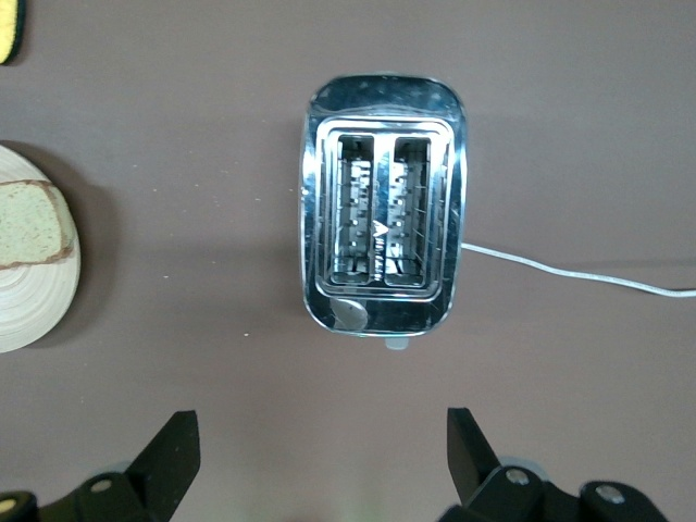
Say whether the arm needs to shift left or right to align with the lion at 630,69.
no lion visible
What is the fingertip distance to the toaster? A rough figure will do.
26 centimeters
